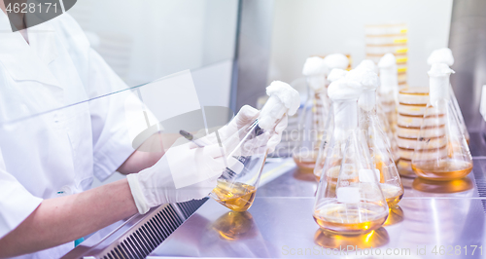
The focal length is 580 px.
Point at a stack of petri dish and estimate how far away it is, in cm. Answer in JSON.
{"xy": [409, 125], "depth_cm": 104.3}
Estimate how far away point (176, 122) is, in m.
0.907
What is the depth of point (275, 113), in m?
0.819
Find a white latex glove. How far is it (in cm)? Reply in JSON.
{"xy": [178, 175], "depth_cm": 83.9}
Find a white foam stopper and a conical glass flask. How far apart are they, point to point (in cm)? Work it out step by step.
White foam stopper: at (278, 103), depth ≈ 81.6 cm
Conical glass flask: at (348, 172), depth ≈ 79.0 cm
Gap in the image plane ≈ 13.3 cm
Depth gap = 81.6 − 79.0 = 2.6 cm
Distance = √(gap in the image plane² + depth gap²) = √(13.3² + 2.6²) = 13.6 cm
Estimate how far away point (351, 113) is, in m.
0.776
